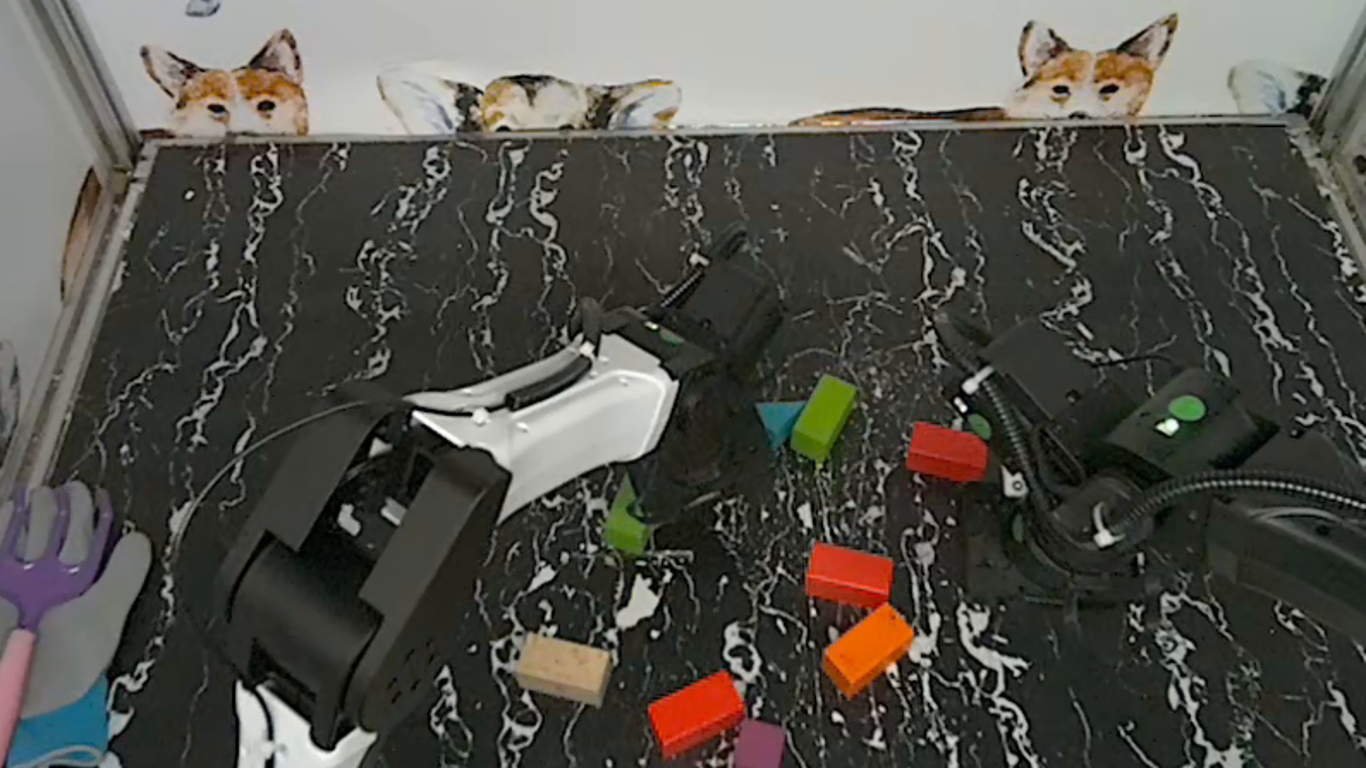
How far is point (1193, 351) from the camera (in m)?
1.084
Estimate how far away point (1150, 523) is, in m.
0.568
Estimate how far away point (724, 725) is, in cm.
86.6
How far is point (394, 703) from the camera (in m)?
0.543
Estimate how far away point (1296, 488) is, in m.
0.522
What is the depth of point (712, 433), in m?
0.775
